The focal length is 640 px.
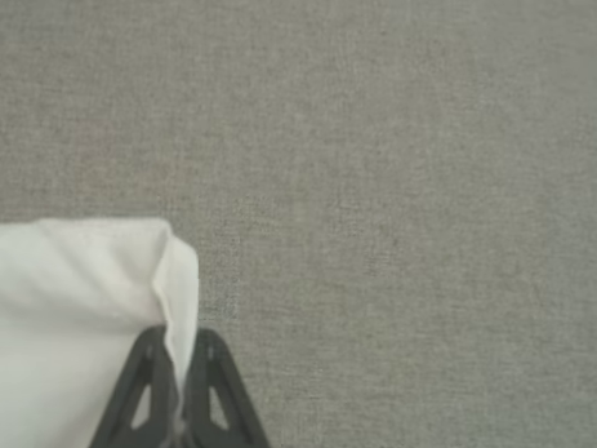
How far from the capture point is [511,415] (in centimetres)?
24.6

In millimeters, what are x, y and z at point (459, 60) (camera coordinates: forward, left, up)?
(334, -74, 77)

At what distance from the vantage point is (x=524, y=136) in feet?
1.043

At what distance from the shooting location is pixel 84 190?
24.0 cm

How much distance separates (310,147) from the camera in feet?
0.916

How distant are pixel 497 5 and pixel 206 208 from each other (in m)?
0.205

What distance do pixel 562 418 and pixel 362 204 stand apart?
10.8cm

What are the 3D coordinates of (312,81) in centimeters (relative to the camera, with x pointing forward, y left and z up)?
(30.0, -0.5, 6.3)

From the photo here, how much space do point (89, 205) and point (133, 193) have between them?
0.018m

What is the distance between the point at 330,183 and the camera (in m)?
0.273

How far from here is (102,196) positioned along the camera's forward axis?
0.788 ft

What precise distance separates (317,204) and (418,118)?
0.071 meters

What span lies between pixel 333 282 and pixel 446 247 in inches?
2.06

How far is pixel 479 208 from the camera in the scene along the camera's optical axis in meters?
0.288

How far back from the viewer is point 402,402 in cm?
23.5

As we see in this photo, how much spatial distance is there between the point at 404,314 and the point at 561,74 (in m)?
0.167

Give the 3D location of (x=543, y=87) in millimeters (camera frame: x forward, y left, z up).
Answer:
(340, -113, 64)

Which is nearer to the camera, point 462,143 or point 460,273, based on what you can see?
point 460,273

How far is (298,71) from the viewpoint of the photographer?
0.989 feet
